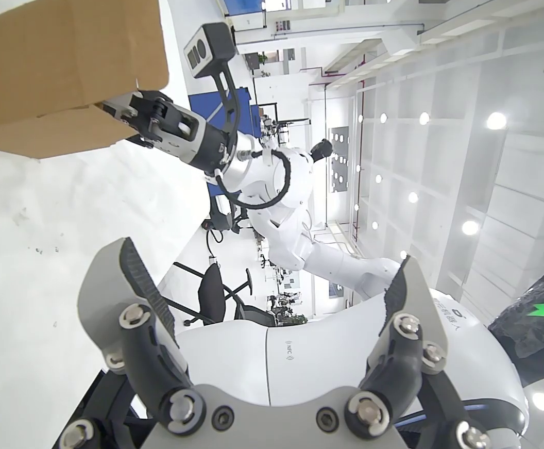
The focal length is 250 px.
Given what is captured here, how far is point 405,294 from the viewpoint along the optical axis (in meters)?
0.099

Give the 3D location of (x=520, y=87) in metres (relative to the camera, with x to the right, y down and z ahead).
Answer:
(3.284, -1.837, 3.093)

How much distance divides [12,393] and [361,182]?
7190mm

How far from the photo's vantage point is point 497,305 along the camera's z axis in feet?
11.794

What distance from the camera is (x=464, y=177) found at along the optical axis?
3928 mm

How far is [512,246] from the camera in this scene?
3.421 meters

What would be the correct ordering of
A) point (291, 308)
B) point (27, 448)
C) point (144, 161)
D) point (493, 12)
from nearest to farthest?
point (27, 448)
point (144, 161)
point (493, 12)
point (291, 308)

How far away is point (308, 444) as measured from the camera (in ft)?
0.155

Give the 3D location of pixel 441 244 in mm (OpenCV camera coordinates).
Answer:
(3110, 358, 4397)

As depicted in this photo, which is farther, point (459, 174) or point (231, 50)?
point (459, 174)

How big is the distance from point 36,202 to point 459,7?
5.691 meters

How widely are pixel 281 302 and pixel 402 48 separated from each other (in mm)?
5359

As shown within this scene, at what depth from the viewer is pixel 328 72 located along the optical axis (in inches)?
256.49

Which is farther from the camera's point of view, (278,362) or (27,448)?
(278,362)

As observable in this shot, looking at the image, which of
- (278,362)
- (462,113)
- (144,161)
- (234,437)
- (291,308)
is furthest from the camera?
(291,308)

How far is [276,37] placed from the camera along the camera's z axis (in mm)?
5264

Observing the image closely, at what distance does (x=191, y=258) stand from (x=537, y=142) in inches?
179.49

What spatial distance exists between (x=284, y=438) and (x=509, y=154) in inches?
194.52

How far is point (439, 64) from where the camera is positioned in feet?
14.019

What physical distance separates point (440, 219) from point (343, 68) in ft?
15.273

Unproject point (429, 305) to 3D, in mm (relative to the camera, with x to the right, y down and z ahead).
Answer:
(64, 32, 95)

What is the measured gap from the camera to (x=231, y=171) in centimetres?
31.4

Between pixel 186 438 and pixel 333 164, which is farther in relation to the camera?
pixel 333 164
